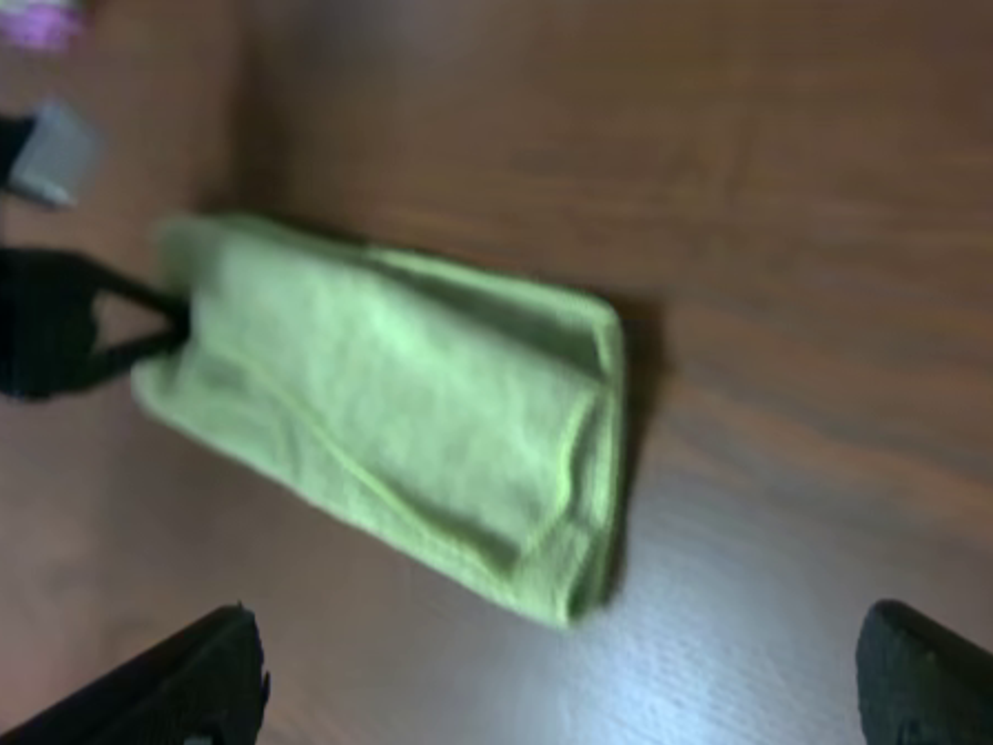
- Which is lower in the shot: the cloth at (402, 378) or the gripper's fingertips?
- In the shot, the gripper's fingertips appear lower than the cloth at (402, 378).
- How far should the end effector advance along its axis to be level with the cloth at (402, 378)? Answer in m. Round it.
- The forward offset of the cloth at (402, 378) from the gripper's fingertips along the tool axis is 0.20 m.
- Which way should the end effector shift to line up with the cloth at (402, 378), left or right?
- The cloth at (402, 378) is positioned to the gripper's left.
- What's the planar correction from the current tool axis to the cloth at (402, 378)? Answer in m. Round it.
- To center the cloth at (402, 378) on the tool axis, the gripper moves 0.06 m left and 0.05 m down.
